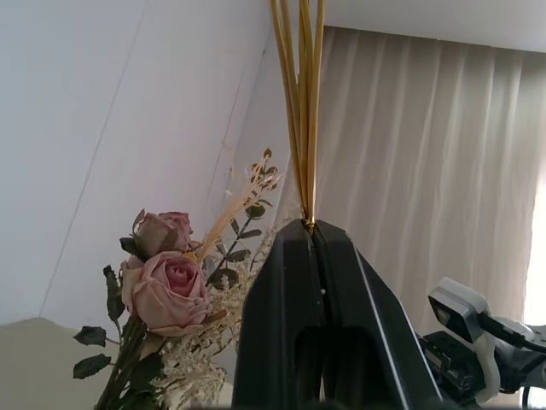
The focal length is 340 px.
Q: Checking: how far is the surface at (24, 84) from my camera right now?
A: 0.553 m
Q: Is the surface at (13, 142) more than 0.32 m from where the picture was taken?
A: yes
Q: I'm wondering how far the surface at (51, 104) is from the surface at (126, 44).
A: 0.237 m
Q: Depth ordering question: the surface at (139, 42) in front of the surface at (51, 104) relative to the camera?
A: no
